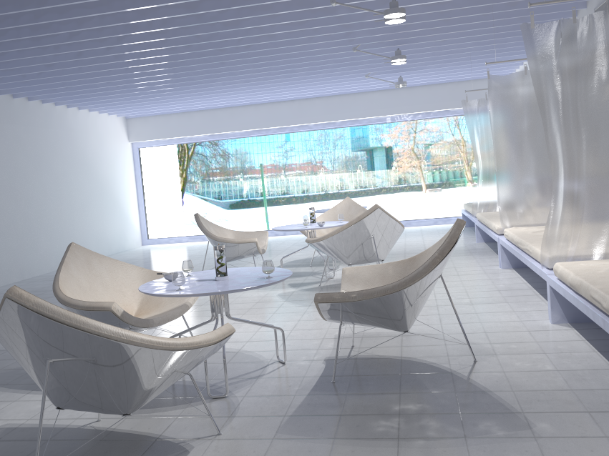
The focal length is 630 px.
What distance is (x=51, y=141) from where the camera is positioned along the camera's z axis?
30.7 feet

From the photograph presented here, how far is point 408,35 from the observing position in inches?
272

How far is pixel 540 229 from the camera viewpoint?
572 cm

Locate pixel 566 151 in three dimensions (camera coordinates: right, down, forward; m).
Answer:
(1.59, -0.46, 3.90)

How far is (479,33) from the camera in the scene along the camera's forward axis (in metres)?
7.13

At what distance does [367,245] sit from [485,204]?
320 cm

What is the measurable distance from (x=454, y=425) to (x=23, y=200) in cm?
755

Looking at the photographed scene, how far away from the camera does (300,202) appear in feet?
43.9

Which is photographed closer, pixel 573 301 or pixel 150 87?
pixel 573 301

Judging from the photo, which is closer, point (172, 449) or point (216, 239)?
point (172, 449)

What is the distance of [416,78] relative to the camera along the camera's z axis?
10.3 m

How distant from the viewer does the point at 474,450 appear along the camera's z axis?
7.62 feet

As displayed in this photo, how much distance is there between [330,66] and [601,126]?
5026mm

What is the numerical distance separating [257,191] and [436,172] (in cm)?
374

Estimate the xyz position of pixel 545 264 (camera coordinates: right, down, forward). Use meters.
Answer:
(1.53, 0.23, 4.07)

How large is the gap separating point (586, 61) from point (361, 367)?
2291 mm

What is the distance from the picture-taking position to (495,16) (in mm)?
6426

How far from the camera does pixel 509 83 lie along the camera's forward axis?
604 centimetres

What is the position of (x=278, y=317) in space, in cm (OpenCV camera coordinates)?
(-20, 68, 481)

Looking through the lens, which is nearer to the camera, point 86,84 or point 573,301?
point 573,301

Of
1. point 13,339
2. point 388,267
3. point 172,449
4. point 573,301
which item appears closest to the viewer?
point 13,339

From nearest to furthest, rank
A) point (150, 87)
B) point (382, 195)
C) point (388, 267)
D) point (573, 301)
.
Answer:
point (573, 301)
point (388, 267)
point (150, 87)
point (382, 195)

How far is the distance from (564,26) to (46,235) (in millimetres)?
7526
